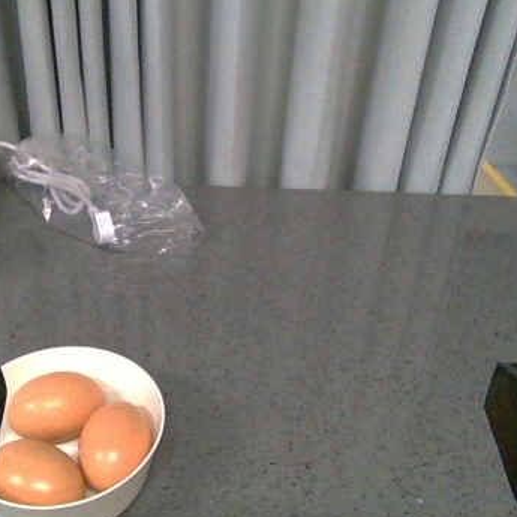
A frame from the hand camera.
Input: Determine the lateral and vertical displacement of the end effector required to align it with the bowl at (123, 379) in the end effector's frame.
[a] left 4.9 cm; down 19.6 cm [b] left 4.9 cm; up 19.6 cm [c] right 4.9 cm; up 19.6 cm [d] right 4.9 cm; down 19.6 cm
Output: [a] left 4.9 cm; down 19.6 cm
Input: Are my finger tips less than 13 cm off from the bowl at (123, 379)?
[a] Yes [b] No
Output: [b] No
